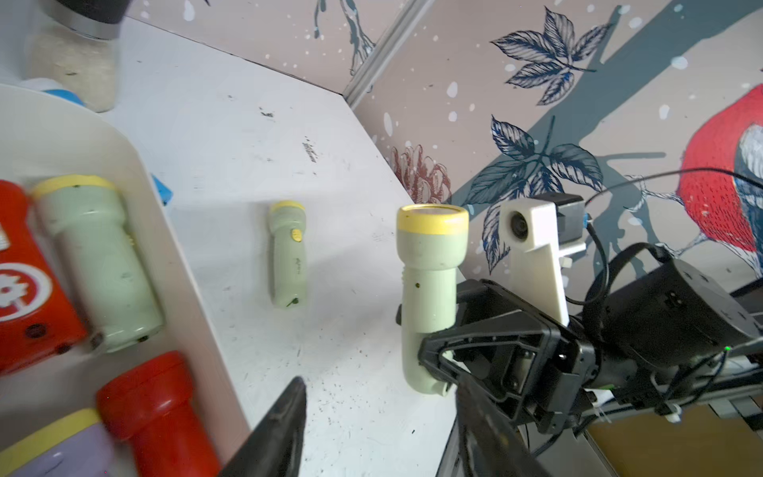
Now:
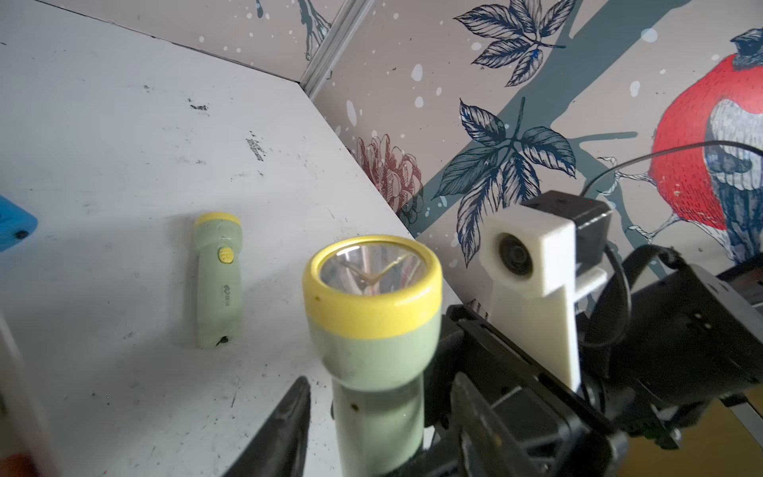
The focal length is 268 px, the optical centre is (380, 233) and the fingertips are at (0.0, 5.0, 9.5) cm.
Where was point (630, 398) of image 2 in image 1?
[632, 371]
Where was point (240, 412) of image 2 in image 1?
[304, 361]
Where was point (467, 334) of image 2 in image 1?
[490, 289]
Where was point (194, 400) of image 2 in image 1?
[272, 345]
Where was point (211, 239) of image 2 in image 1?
[285, 222]
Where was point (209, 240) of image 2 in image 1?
[284, 222]
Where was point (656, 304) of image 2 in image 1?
[645, 287]
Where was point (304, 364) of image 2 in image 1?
[350, 335]
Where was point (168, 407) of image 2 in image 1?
[255, 347]
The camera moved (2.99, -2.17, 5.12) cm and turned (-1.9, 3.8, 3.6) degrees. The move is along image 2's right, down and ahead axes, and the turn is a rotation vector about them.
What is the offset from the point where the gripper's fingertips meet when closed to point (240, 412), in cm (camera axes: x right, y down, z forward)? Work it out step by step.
In image 1: (304, 361)
Lens distortion: small
Corrected for the turn = (304, 361) rotated by (1.9, -3.8, -3.6) degrees = (294, 358)
Shift in x = 294 - 240 = 54 px
Pixels from centre = 294 - 380 = -86 px
Depth = (focal length · move right - pixels from centre · move ahead) / shift = (268 · 2.99 - (-86) · 5.12) / 54 = (801.32 - (-440.32)) / 54 = 1241.64 / 54 = 23.0 cm
Right of the camera ≈ -12.0 cm
Down from the camera ≈ 14.4 cm
From the fingertips = (right, down, depth) - fingertips = (-12.0, 14.4, 23.0) - (0.0, 5.0, 9.5) = (-12.0, 9.4, 13.5) cm
Would closing now pinch that exact spot? no
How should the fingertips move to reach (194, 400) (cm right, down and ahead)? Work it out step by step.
In image 1: (272, 345)
Lens distortion: small
Corrected for the turn = (272, 345) rotated by (1.9, -3.8, -3.6) degrees = (260, 345)
Shift in x = 260 - 194 = 66 px
Pixels from centre = 260 - 380 = -120 px
Depth = (focal length · move right - pixels from centre · move ahead) / shift = (268 · 2.99 - (-120) · 5.12) / 66 = (801.32 - (-614.4)) / 66 = 1415.72 / 66 = 21.5 cm
Right of the camera ≈ -15.0 cm
Down from the camera ≈ 12.6 cm
From the fingertips = (right, down, depth) - fingertips = (-15.0, 12.6, 21.5) - (0.0, 5.0, 9.5) = (-15.0, 7.6, 12.0) cm
Would closing now pinch that exact spot? no
